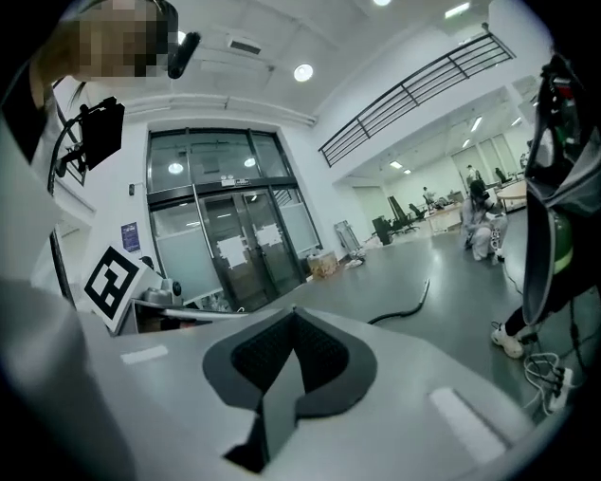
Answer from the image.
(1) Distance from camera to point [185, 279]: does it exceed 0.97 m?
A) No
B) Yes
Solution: B)
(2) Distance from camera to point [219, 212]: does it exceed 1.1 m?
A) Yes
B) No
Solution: A)
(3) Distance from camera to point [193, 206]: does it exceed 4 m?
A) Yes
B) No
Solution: B)
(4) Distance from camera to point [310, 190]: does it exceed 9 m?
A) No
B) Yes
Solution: A)
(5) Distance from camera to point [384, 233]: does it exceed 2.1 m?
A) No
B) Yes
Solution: B)
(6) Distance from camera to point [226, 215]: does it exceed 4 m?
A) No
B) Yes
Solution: A)
